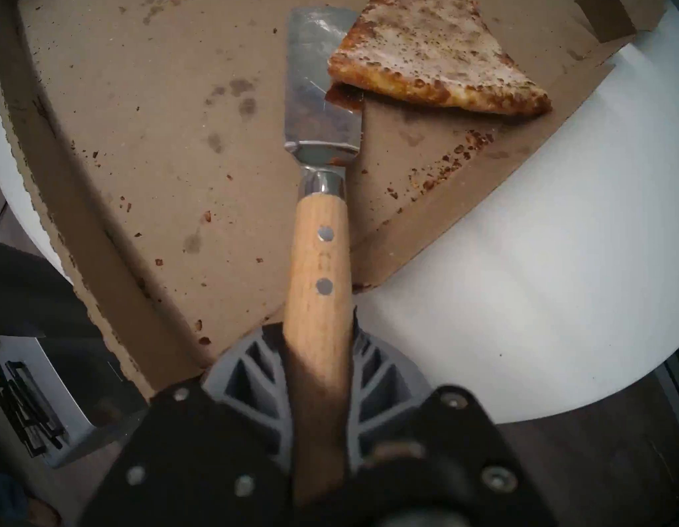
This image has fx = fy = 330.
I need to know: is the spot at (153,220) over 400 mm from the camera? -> No
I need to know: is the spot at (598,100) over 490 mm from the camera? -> No
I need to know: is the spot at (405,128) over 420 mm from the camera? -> No
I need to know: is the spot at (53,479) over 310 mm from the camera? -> Yes
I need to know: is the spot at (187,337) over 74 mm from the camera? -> Yes
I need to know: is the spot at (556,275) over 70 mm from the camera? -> Yes
